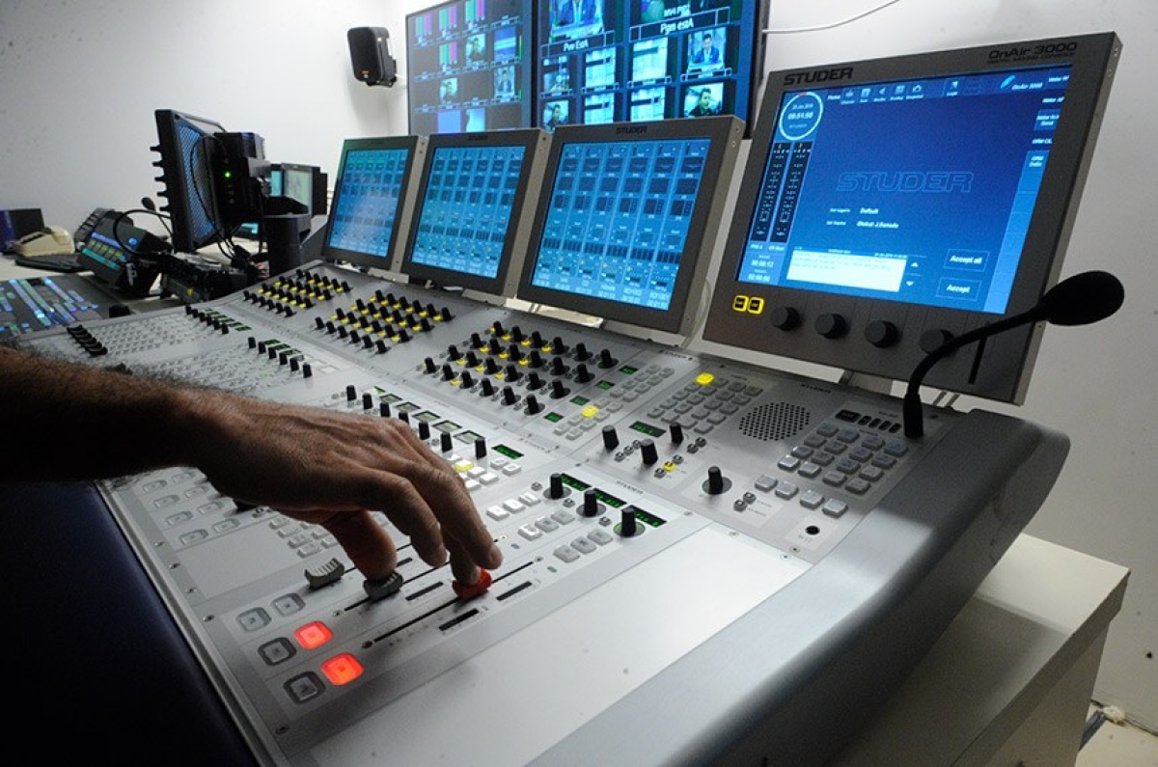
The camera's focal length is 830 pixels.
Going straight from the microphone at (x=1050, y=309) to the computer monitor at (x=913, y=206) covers 17.6 cm.
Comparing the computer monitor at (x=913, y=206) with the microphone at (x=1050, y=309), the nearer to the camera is the microphone.
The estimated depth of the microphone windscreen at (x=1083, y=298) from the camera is 65.9 cm.
